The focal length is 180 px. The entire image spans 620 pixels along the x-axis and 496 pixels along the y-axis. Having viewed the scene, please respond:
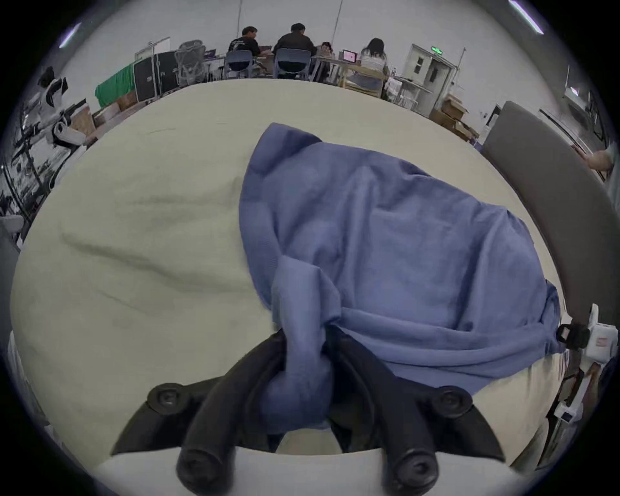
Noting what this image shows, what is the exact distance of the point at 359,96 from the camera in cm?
67.7

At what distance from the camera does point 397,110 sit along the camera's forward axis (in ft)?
2.169

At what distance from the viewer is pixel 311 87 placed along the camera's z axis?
0.640m

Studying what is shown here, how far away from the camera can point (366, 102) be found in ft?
1.962
